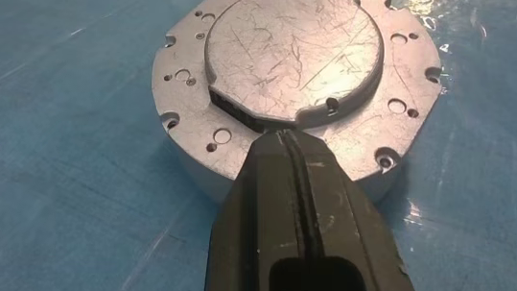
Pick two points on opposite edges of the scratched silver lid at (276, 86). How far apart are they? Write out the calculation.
Physical size ~ 9.1 cm
Endpoints: (152, 86), (439, 88)
Size in pixels = sqrt((439 - 152)**2 + (88 - 86)**2) = 287 px
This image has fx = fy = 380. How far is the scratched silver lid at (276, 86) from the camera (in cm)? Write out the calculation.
Depth = focal length * physical size / size in pixels = 380 * 9.1 / 287 = 12.0 cm
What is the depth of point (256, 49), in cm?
12.2
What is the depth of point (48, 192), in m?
0.15
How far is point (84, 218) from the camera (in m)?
0.14
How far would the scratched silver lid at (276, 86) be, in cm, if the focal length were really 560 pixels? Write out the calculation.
Depth = focal length * physical size / size in pixels = 560 * 9.1 / 287 = 17.8 cm
